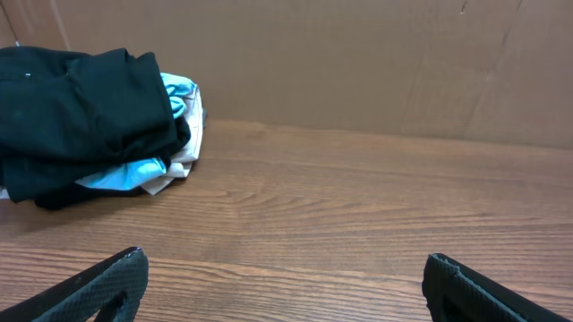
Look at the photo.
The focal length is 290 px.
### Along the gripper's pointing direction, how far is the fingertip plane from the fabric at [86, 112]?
0.24 metres

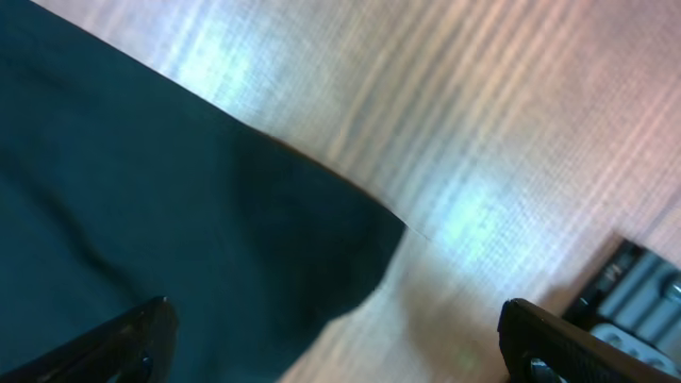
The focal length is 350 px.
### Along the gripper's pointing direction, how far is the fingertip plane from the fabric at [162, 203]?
0.11 metres

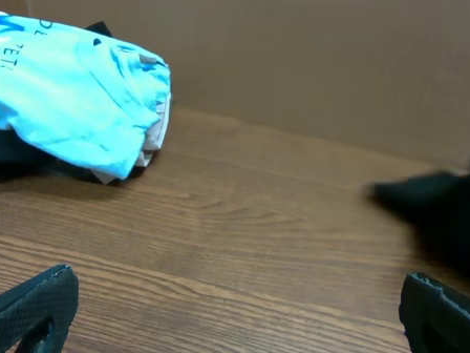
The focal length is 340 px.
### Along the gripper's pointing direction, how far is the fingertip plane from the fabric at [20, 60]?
0.29 metres

